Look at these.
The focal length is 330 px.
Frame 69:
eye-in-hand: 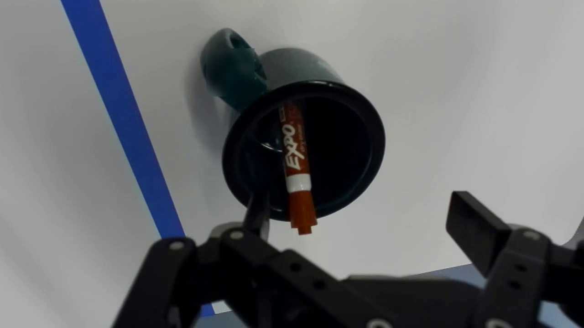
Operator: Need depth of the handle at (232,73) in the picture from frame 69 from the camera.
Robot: approx. 0.188m
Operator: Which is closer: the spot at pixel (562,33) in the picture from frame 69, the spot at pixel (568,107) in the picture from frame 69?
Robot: the spot at pixel (562,33) in the picture from frame 69
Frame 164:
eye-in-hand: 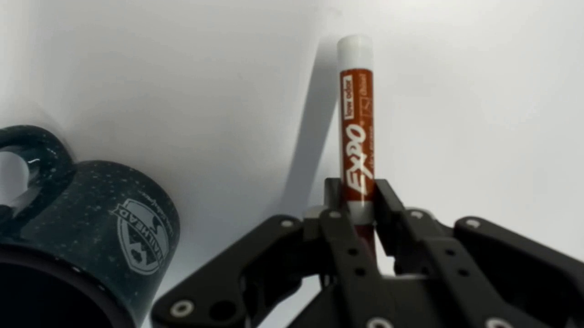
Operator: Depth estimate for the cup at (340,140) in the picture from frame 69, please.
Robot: approx. 0.242m
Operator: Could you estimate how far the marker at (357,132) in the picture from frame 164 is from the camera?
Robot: approx. 0.163m
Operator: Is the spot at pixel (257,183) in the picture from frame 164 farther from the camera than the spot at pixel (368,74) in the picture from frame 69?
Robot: no
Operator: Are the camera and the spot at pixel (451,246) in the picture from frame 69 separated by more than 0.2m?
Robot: yes
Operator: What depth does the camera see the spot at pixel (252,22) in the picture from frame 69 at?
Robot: approx. 0.250m
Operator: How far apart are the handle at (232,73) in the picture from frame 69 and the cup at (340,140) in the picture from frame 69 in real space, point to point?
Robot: approx. 0.093m
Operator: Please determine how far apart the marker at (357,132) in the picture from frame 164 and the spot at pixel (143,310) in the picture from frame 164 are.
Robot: approx. 0.141m
